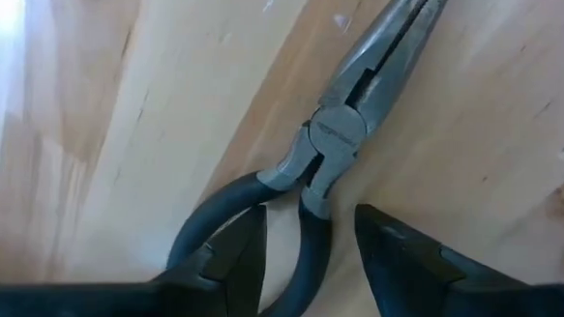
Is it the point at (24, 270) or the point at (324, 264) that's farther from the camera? The point at (24, 270).
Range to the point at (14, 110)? 12 cm.
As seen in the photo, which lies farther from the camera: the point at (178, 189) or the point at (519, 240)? The point at (178, 189).
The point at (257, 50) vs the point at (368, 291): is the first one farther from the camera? No.
